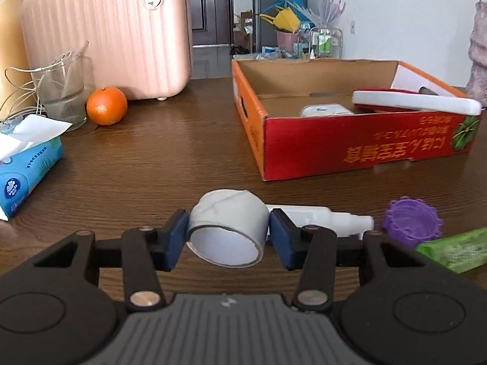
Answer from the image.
Prompt: Take the grey tape roll at <228, 220> as the reference point: in the frame, is the pink suitcase at <130, 8> up or down from it?
Response: up

Prompt: Estimate the width of the grey tape roll at <228, 220>: is it below 0.02 metres? True or false?
Response: false

Prompt: To reach the pink suitcase at <130, 8>, does the red cardboard box at <290, 146> need to go left or right, judging by the image?
Response: left

Prompt: is the grey tape roll at <228, 220> farther from the camera than the red cardboard box at <290, 146> or closer? one word please
Response: closer

Prompt: does moving the pink suitcase at <130, 8> to the grey tape roll at <228, 220> mean bringing it closer to the camera or farther from the camera?
Response: closer

Prompt: Starting from the pink suitcase at <130, 8>, which way in the image do you go to reach the red cardboard box at <290, 146>: up or down?
Response: down

